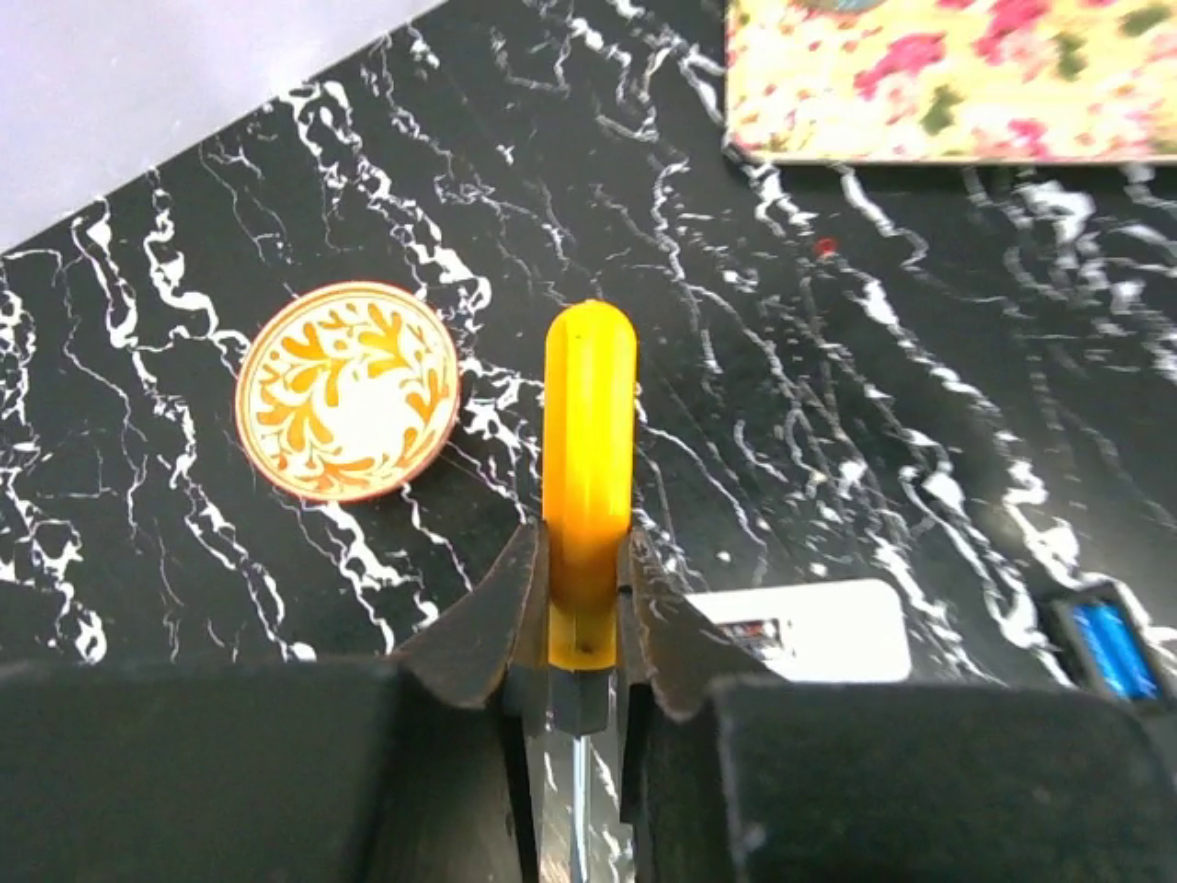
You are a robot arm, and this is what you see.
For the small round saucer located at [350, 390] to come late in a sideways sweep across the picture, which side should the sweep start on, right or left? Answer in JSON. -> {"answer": "right"}
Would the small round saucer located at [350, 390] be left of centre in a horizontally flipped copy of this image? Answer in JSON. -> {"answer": "no"}
